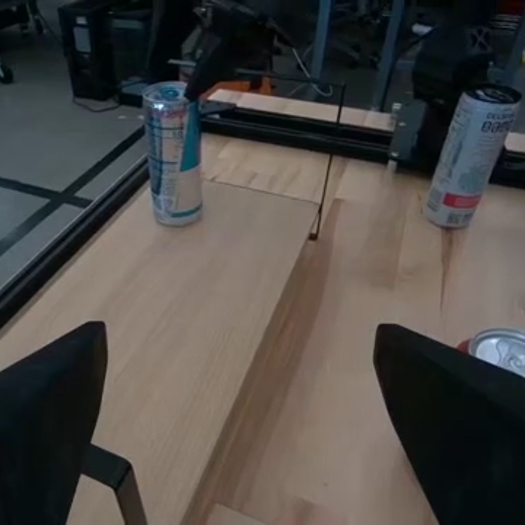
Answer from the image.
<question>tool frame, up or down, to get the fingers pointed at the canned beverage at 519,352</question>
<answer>down</answer>
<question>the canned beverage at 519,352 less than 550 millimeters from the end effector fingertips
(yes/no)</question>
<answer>yes</answer>
